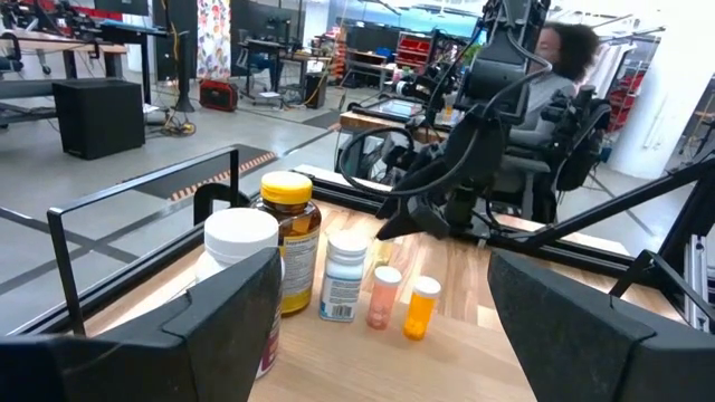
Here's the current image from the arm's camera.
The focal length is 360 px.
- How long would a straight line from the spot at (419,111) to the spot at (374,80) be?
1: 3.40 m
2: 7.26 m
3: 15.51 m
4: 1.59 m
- 1
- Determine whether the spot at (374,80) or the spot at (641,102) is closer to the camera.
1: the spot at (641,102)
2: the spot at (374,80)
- 1
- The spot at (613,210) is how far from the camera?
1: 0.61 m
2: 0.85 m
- 1
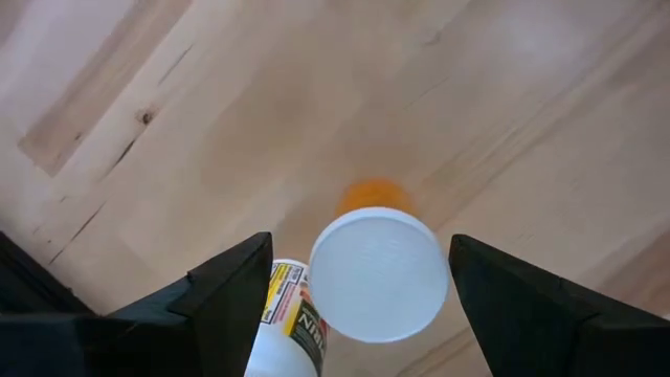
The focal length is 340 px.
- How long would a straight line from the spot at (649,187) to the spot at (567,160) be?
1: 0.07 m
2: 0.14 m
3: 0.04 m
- 3
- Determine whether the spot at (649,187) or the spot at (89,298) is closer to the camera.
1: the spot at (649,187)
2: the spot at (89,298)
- 1
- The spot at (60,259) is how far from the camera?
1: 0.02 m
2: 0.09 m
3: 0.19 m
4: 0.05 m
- 3
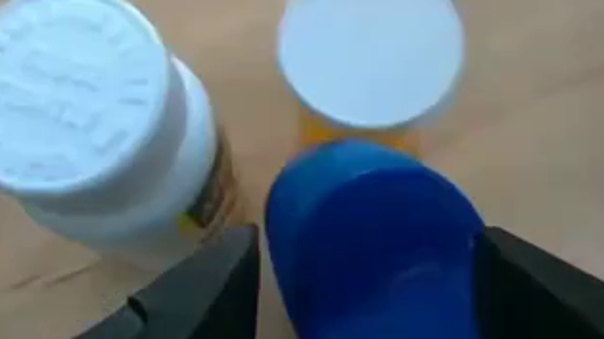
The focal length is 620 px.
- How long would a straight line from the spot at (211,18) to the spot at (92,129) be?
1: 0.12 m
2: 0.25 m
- 1
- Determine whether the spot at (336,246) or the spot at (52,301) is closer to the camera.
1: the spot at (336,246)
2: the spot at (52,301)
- 1
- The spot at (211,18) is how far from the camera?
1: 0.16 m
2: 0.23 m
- 2
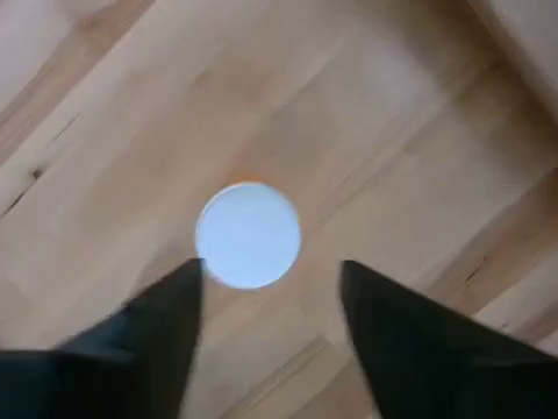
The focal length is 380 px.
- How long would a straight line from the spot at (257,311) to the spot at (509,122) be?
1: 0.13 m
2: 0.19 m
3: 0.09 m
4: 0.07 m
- 2
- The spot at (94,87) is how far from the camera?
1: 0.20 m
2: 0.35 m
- 1
